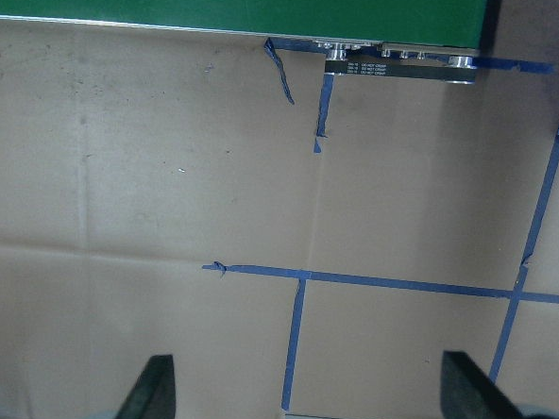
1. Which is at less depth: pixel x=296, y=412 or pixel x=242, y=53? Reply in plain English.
Weighing pixel x=296, y=412 against pixel x=242, y=53 for camera distance, the nearer is pixel x=242, y=53.
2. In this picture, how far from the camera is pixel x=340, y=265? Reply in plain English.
Along the camera's viewing axis, pixel x=340, y=265 is 49.0 cm out.
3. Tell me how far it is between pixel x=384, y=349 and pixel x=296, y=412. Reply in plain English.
A straight line from pixel x=384, y=349 to pixel x=296, y=412 would be 13.9 cm long.
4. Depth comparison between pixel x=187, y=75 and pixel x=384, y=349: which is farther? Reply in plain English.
Comparing pixel x=187, y=75 with pixel x=384, y=349, the object at greater depth is pixel x=384, y=349.
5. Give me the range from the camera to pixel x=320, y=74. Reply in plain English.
Seen from the camera, pixel x=320, y=74 lies at a depth of 43.1 cm.
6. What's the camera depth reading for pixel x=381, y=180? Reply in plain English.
Looking through the camera, pixel x=381, y=180 is about 46.1 cm away.
